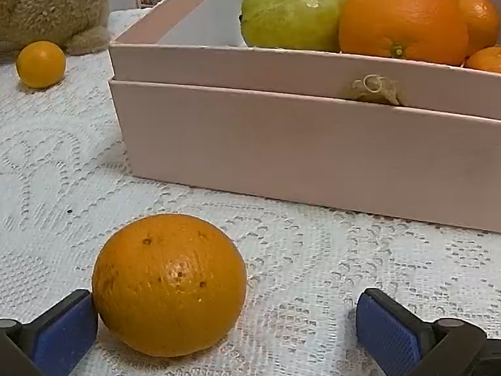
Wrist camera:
[request] To drag the small orange at column 41, row 64 across to the larger orange at column 169, row 284, does it go up or down in the image?
[reply] down
[request] The larger orange at column 169, row 284 is fixed in place. Closer to the camera or farther from it: which way does the small orange at column 41, row 64 have to go to reach it?
[reply] closer
[request] Compared to the small orange at column 41, row 64, does the pink box at column 363, row 134 lie to the left or the right in this wrist-camera image?
[reply] right
[request] which way does the larger orange at column 169, row 284 move in the image to get to the pink box at column 363, row 134, up or down?
[reply] up
